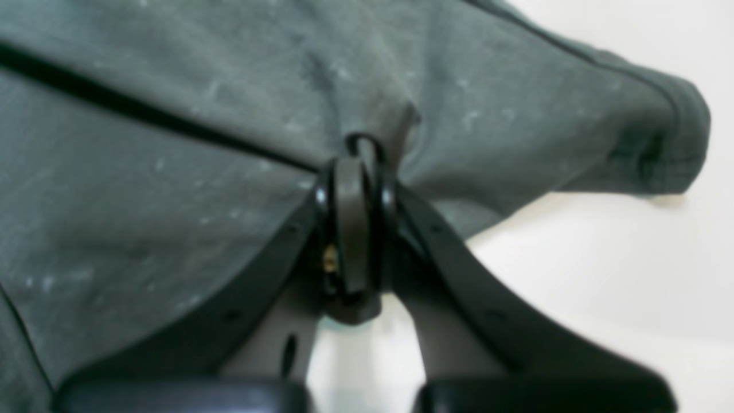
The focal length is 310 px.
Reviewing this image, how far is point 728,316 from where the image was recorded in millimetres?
126

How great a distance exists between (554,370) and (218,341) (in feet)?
0.173

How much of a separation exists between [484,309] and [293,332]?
1.66 inches

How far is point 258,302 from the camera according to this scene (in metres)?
0.060

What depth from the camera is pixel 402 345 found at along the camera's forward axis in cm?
11.5

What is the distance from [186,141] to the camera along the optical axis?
0.132 meters

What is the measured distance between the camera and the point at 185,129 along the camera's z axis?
0.436 ft

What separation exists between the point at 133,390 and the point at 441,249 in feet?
0.200

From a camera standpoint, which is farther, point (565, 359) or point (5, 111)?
point (5, 111)

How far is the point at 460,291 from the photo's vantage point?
2.47 inches

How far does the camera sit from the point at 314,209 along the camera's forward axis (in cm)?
9.1

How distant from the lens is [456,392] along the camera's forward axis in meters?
0.039

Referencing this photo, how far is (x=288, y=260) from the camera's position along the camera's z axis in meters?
0.073

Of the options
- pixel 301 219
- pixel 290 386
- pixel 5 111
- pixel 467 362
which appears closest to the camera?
pixel 290 386

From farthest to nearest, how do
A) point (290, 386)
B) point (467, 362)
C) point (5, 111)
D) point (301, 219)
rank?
point (5, 111), point (301, 219), point (467, 362), point (290, 386)

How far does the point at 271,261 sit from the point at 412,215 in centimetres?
3.8

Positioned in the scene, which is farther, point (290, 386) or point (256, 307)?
point (256, 307)

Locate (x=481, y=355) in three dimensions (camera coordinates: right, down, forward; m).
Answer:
(0.019, 0.025, 0.053)

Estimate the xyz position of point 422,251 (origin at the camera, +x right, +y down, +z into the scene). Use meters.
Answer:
(0.013, 0.011, 0.078)

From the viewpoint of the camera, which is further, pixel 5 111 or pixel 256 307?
pixel 5 111

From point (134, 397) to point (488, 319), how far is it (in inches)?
2.11

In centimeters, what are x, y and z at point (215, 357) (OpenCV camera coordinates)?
(-2.3, 2.3, 4.8)
